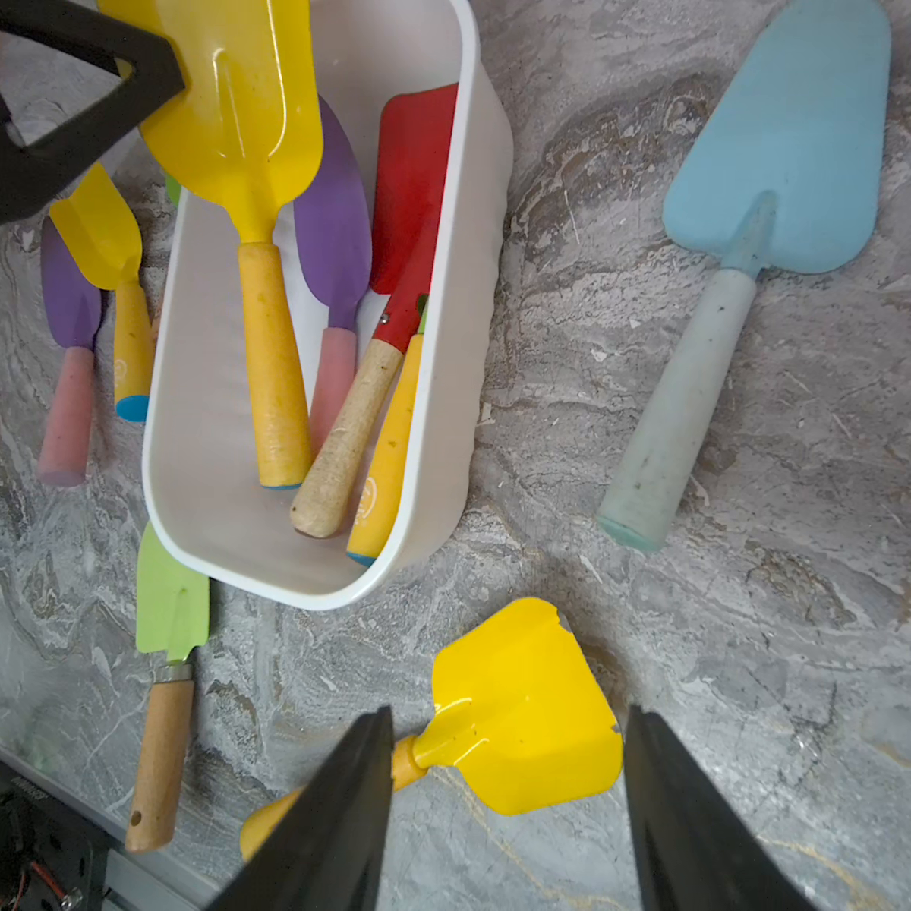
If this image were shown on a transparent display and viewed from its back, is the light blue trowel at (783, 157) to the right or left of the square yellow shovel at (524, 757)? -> left
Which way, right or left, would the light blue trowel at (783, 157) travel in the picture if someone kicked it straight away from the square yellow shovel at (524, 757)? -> right
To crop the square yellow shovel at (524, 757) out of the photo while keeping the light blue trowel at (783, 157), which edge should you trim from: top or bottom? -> bottom
